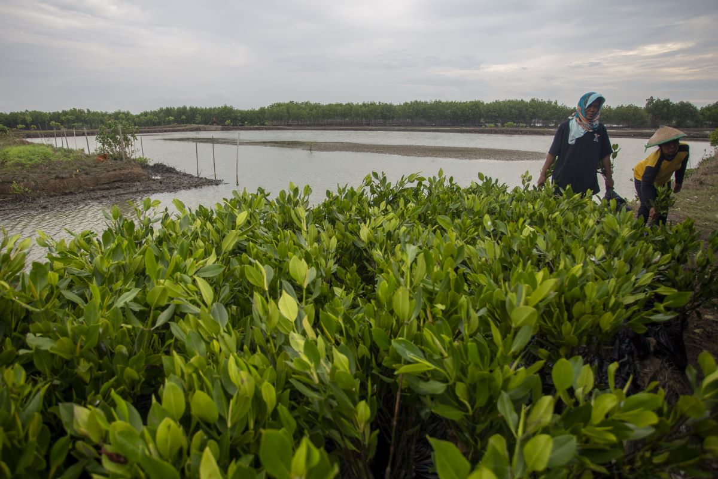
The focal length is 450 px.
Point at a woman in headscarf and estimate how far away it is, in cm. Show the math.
Location: (580, 149)
Opposite edges: (571, 188), (593, 92)
Size in pixels = √((593 − 571)² + (188 − 92)²) = 98 px
Actual size ≈ 75.0 cm
Distance = focal length × actual size / size in pixels = 450 × 75.0 / 98 = 344.4 cm
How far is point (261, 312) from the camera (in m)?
2.057
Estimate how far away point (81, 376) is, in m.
2.020
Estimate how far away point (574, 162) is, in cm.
343.1
